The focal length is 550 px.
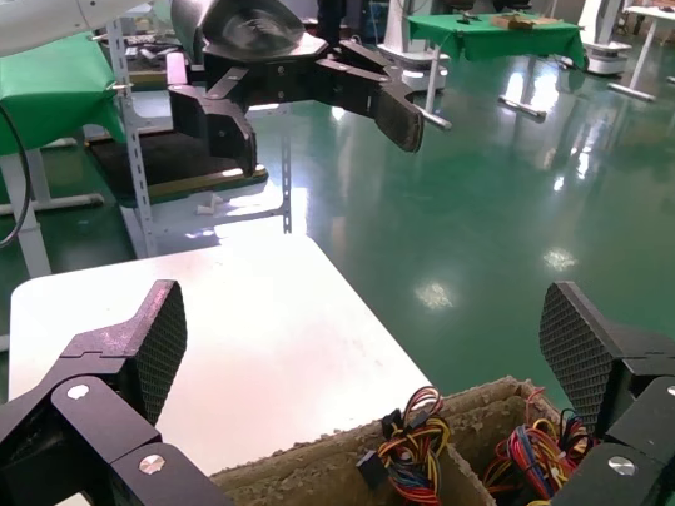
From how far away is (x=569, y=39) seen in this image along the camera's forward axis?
147.36 inches

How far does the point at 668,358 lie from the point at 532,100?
4.538 m

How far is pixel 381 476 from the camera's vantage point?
1.276ft

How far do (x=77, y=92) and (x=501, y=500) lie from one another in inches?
50.10

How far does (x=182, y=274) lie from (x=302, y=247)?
249mm

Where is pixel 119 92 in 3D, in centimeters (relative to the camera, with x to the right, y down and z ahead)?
(-54.9, -40.4, 136.6)

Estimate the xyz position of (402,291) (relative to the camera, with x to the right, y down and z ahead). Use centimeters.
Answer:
(25.1, 14.9, 212.5)

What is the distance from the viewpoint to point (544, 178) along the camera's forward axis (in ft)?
9.965

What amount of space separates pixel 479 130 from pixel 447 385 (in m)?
2.343

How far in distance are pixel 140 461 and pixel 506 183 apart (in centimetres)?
307.1

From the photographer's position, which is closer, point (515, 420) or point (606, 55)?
point (515, 420)

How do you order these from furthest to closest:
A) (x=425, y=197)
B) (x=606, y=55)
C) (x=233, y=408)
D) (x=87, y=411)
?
1. (x=606, y=55)
2. (x=425, y=197)
3. (x=233, y=408)
4. (x=87, y=411)

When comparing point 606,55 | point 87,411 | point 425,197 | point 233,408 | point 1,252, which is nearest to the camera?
point 87,411

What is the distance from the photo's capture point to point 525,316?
201.7cm

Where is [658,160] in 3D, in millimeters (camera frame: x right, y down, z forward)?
(1941, -556, 3336)

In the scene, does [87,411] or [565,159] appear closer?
[87,411]

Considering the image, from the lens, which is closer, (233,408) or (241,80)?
(241,80)

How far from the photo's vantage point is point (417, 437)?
1.312 feet

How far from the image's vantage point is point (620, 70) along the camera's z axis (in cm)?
511.9

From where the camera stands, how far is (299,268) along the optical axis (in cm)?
106.1

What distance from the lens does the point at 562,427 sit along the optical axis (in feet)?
1.298

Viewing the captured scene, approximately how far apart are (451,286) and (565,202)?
3.443ft

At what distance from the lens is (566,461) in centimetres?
38.1
